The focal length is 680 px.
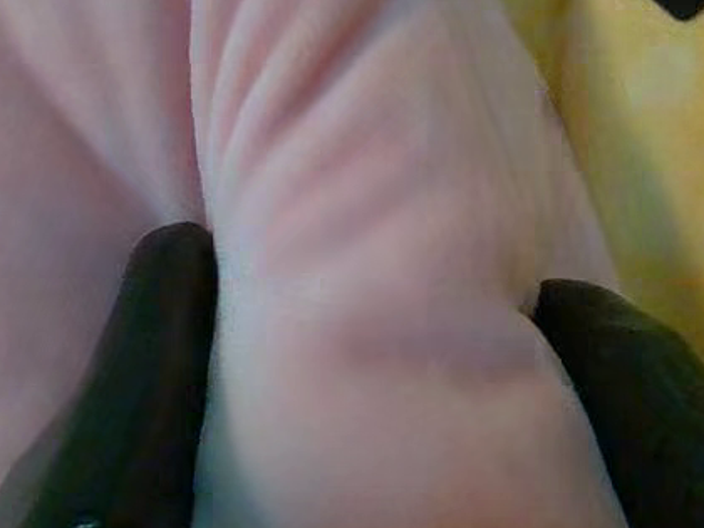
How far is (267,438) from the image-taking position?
0.225 feet

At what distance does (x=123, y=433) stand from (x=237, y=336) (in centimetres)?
1.9

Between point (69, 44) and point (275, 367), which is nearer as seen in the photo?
point (275, 367)

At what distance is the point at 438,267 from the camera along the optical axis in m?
0.076

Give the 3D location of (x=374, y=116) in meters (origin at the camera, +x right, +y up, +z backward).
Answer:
(0.003, 0.017, -0.080)

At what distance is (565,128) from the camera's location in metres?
0.130

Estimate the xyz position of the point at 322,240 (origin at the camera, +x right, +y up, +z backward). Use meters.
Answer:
(-0.004, 0.003, -0.078)

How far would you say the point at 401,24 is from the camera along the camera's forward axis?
0.085 meters

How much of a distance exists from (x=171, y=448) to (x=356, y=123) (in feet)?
0.136

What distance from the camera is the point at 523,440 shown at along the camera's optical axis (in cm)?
7.0

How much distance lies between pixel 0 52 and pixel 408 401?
76mm

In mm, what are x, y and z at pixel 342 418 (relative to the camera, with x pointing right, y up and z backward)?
(-1, -15, -68)

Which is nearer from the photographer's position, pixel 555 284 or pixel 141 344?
pixel 141 344

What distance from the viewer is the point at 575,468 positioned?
0.071 m

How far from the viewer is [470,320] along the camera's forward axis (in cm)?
7.5

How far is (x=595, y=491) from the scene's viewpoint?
7.1 centimetres

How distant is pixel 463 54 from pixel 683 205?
5.3 centimetres

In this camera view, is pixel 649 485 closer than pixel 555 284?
Yes

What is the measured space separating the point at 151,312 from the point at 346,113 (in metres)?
0.032

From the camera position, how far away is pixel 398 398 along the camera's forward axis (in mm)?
69

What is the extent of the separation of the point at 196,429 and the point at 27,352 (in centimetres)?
3.2
